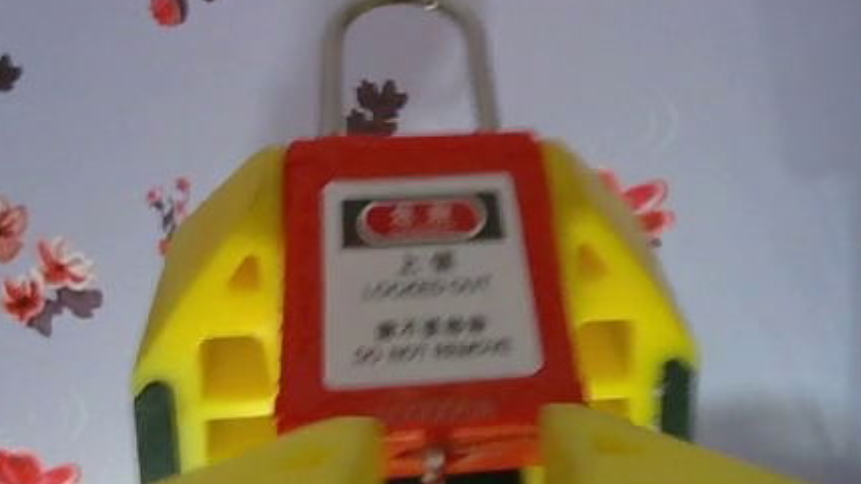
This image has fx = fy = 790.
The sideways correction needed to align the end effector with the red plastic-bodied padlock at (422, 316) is 0.004 m left.
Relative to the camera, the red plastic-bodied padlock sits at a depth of 0.099 m.
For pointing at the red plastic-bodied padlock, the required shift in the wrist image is up.
